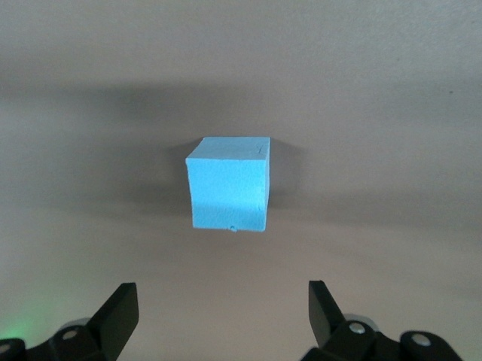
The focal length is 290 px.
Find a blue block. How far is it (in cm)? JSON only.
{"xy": [228, 167], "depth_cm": 21.7}
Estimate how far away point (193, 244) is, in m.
0.326
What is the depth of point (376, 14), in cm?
21.2
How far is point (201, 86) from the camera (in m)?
0.253
